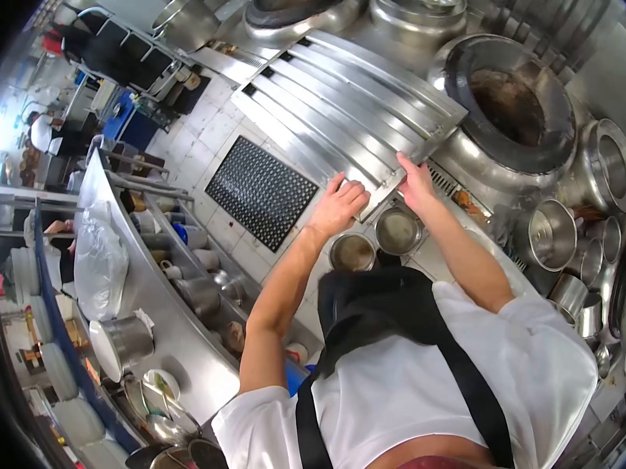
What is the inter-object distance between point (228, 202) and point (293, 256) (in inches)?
54.19

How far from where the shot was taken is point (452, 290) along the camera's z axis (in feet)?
1.213

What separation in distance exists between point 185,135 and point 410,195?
2.188m

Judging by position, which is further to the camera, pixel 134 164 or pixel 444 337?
pixel 134 164

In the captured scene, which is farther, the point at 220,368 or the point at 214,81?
the point at 214,81

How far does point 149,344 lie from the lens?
0.779m

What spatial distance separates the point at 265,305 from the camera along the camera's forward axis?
0.400m

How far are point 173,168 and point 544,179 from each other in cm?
253.7

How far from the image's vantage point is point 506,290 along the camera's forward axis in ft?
1.043

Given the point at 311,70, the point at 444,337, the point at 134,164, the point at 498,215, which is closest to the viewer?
the point at 444,337

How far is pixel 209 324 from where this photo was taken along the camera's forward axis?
0.989 metres

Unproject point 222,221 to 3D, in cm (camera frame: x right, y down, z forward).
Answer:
(-66.2, -9.4, 169.1)

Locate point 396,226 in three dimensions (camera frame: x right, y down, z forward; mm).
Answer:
(466, -46, 1299)

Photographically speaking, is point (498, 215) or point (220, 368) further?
point (220, 368)

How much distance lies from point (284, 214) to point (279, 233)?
0.127 meters

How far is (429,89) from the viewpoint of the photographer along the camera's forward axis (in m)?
0.514

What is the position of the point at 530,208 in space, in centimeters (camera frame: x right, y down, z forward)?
(65.9, -8.0, 51.4)

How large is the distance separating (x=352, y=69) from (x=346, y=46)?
131 mm

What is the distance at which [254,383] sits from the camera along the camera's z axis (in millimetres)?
282

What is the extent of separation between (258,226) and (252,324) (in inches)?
49.11

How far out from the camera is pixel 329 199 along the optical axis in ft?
1.671

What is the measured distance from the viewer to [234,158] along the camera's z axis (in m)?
1.695

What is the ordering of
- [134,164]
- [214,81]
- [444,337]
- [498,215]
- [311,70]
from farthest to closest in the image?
[214,81] > [134,164] > [311,70] > [498,215] > [444,337]
